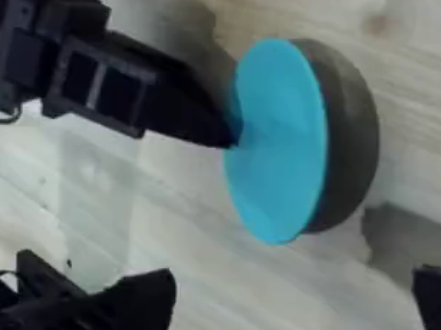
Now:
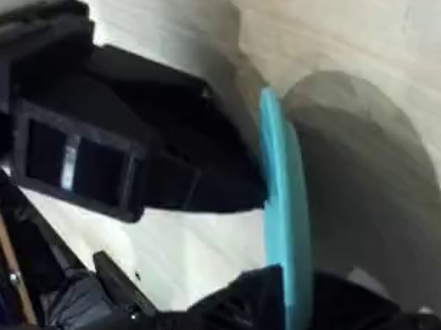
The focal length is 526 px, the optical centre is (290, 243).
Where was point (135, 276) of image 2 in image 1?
[66, 264]
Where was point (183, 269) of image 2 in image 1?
[127, 237]
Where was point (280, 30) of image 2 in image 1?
[246, 14]
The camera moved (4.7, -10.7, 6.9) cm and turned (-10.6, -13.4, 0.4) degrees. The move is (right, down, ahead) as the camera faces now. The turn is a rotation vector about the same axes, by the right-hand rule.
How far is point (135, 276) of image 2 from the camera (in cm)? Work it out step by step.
Match in image 1: (66, 264)
Lens distortion: small
With the camera's turn undone = (66, 264) rotated by (10.6, 13.4, -0.4) degrees = (199, 169)
Disparity in y = 169 - 276 = -107 px
Pixels from centre = 169 - 243 = -74 px
Depth = (focal length * move down - pixels from centre * move ahead) / disparity = (526 * (-10.7) - (-74) * 6.9) / (-107) = (-5628.2 - (-510.6)) / (-107) = -5117.6 / (-107) = 47.8 cm
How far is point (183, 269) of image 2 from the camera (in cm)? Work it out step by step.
Match in image 1: (127, 237)
Lens distortion: small
With the camera's turn undone = (127, 237) rotated by (10.6, 13.4, -0.4) degrees = (253, 141)
Disparity in y = 141 - 269 = -128 px
Pixels from centre = 141 - 243 = -102 px
Depth = (focal length * move down - pixels from centre * move ahead) / disparity = (526 * (-10.7) - (-102) * 6.9) / (-128) = (-5628.2 - (-703.8)) / (-128) = -4924.4 / (-128) = 38.5 cm
